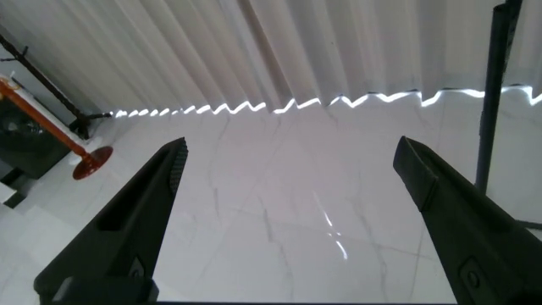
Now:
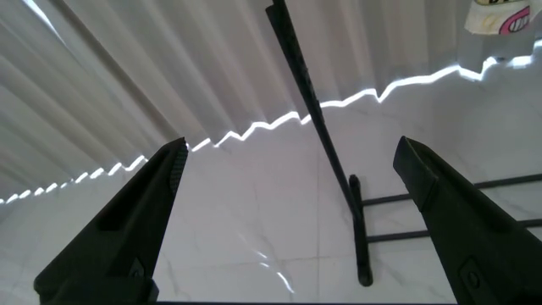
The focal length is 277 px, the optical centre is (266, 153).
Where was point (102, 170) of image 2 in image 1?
[208, 107]
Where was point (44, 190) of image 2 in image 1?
[158, 112]
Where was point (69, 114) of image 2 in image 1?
[195, 51]
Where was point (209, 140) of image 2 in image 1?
[317, 100]
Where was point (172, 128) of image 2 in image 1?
[285, 82]
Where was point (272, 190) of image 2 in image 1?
[378, 171]
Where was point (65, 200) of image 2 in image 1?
[173, 127]
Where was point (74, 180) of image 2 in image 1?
[183, 111]
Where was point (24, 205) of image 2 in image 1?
[143, 121]
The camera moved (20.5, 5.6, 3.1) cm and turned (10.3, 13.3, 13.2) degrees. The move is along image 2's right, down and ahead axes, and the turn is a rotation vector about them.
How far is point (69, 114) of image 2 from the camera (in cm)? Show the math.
Match in image 1: (195, 51)
Lens distortion: small
Corrected for the turn = (195, 51) rotated by (-10.3, -13.3, -13.2) degrees = (109, 124)
Shift in x = 109 − 69 = 40 px
Pixels from centre = 109 − 266 = -157 px
Depth = (focal length × move right − pixels from centre × move ahead) ÷ shift = (277 × 20.5 − (-157) × 3.1) ÷ 40 = (5678.5 − (-486.7)) ÷ 40 = 6165.2 ÷ 40 = 154.1 cm
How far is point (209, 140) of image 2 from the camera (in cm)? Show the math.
Match in image 1: (317, 100)
Lens distortion: small
Corrected for the turn = (317, 100) rotated by (-10.3, -13.3, -13.2) degrees = (245, 148)
Shift in x = 245 − 209 = 36 px
Pixels from centre = 245 − 266 = -21 px
Depth = (focal length × move right − pixels from centre × move ahead) ÷ shift = (277 × 20.5 − (-21) × 3.1) ÷ 36 = (5678.5 − (-65.1)) ÷ 36 = 5743.6 ÷ 36 = 159.5 cm
